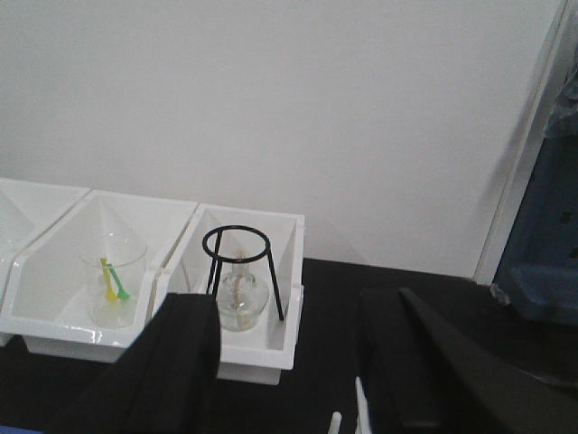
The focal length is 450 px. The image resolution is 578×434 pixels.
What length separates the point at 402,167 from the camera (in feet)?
2.19

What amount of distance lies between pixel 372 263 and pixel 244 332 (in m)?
0.27

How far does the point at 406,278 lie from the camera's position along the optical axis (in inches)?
28.46

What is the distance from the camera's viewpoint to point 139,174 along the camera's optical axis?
0.71 meters

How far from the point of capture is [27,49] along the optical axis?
25.09 inches

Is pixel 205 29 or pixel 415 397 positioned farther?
pixel 205 29

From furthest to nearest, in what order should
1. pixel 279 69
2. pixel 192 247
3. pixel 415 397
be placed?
1. pixel 279 69
2. pixel 192 247
3. pixel 415 397

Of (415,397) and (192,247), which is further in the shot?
(192,247)

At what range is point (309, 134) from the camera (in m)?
0.66

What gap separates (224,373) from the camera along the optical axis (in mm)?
505

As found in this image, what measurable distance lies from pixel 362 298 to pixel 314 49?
54.7 centimetres

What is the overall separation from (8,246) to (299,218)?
42.6 cm

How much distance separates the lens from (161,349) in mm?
88

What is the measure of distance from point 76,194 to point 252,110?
0.28 metres

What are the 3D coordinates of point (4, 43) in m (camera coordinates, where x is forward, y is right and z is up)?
(0.636, -0.402, 0.228)

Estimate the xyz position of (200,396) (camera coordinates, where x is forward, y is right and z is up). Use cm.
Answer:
(8.9, -1.7, -3.8)

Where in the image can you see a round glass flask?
(240, 303)

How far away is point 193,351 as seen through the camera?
0.287 feet
